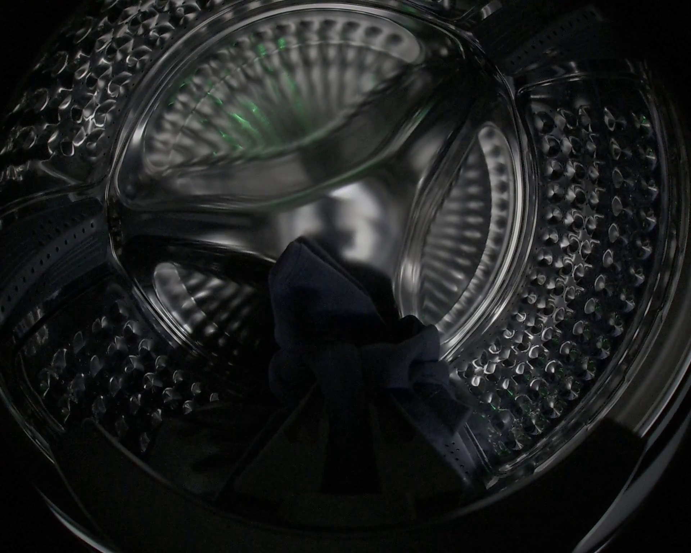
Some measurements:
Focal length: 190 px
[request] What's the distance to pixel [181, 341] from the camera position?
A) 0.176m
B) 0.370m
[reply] A
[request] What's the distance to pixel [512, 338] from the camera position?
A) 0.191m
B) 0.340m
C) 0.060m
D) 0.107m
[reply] A
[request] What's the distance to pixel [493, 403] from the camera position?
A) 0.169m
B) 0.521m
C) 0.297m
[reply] A
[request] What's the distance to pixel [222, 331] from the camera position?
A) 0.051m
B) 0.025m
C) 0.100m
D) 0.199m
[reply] D
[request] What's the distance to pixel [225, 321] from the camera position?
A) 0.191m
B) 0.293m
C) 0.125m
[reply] A
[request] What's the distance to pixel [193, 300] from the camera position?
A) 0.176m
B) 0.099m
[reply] A
